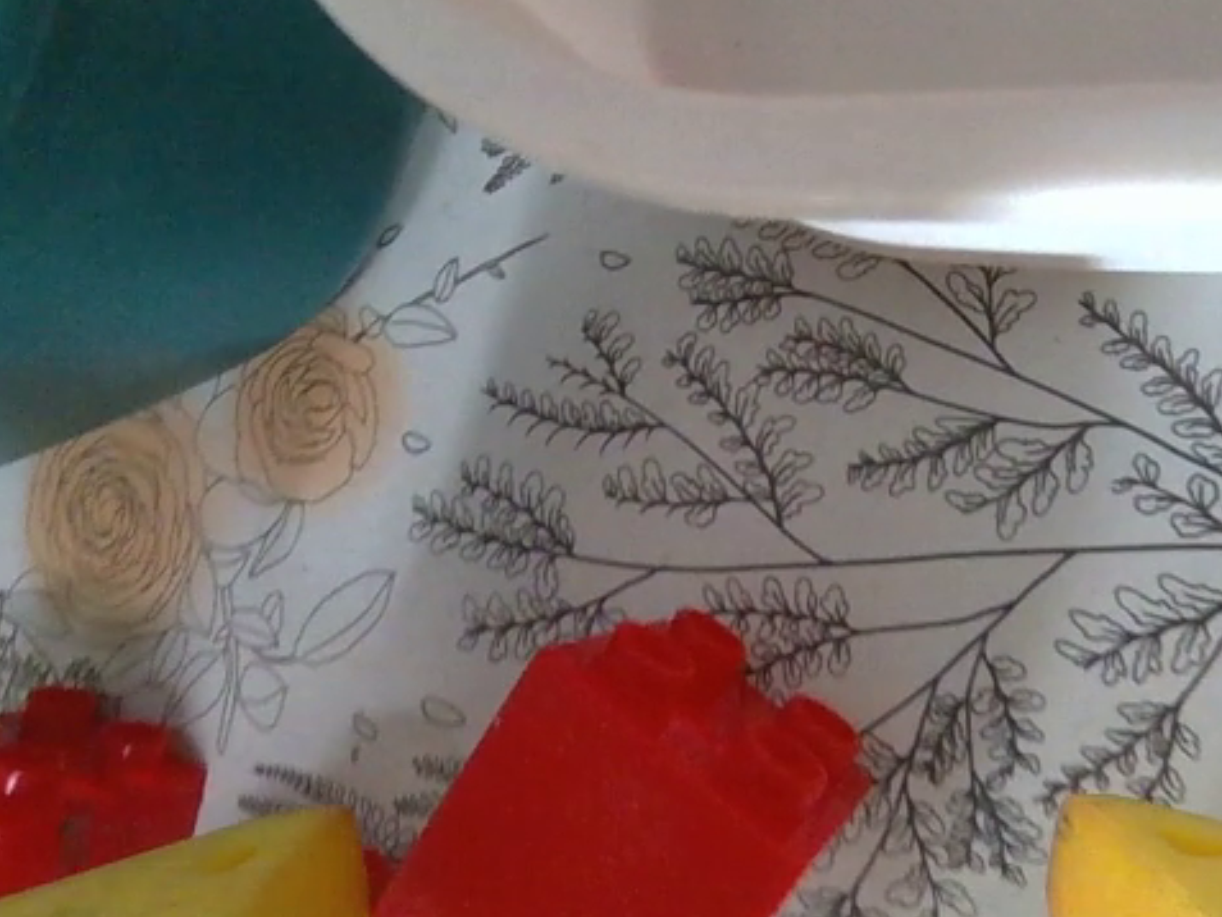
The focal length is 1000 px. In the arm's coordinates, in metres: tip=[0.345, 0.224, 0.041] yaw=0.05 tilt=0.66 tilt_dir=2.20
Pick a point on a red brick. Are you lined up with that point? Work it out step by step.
Red brick: at (613, 849)
Going straight down, the gripper lands at: (709, 856)
Offset right in the image ≈ -0.007 m
Offset up in the image ≈ 0.002 m
Image right, in the arm's axes = (cos(yaw), sin(yaw)) = (cos(0.05), sin(0.05)) = (0.999, 0.050)
Image up, in the arm's axes = (-sin(yaw), cos(yaw)) = (-0.050, 0.999)
Move = offset right × image right + offset up × image up = -0.007 × (0.999, 0.050) + 0.002 × (-0.050, 0.999) = (-0.007, 0.002) m
New position = tip + move = (0.345, 0.224) + (-0.007, 0.002) = (0.338, 0.226) m
Length of the move = √((-0.007)² + 0.002²) = 0.007 m
Lined up (within 0.02 m)? 0.007 < 0.02, so yes
